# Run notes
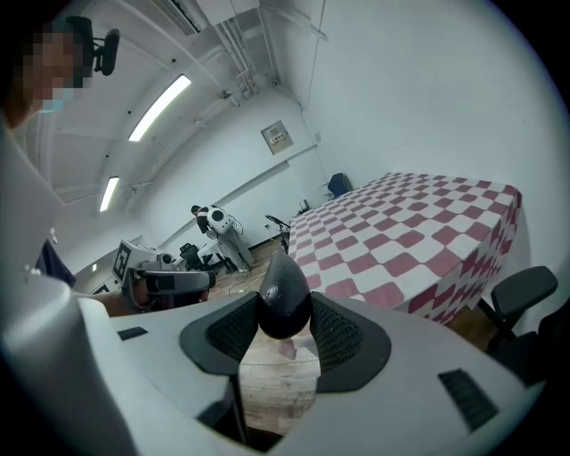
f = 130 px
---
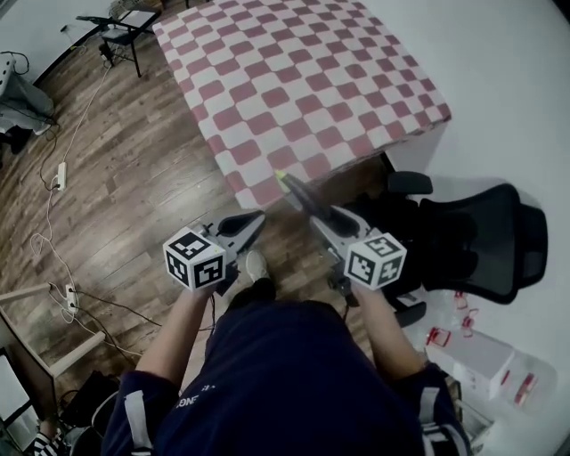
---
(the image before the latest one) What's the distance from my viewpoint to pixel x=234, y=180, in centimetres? ~244 centimetres
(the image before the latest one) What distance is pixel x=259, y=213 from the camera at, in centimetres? ~273 centimetres
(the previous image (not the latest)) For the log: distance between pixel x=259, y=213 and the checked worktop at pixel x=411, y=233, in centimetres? ~258 centimetres
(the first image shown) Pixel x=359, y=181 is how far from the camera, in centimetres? ~157 centimetres
